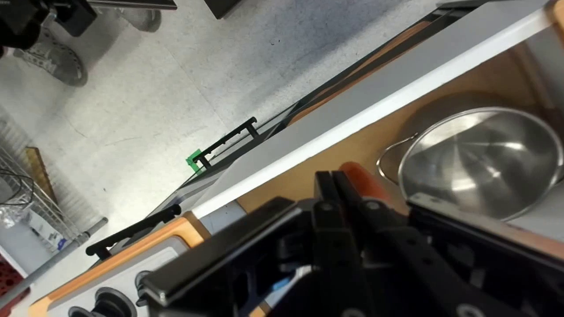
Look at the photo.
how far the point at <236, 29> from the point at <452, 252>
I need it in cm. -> 82.0 centimeters or so.
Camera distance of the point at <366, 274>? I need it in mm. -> Around 89 millimeters.
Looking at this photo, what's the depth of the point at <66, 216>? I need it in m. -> Somewhere near 1.306 meters.
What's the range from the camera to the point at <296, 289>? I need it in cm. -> Looks like 8.7 centimeters.
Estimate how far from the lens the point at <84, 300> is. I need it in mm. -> That's 419 millimeters.
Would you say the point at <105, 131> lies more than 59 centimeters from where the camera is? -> yep
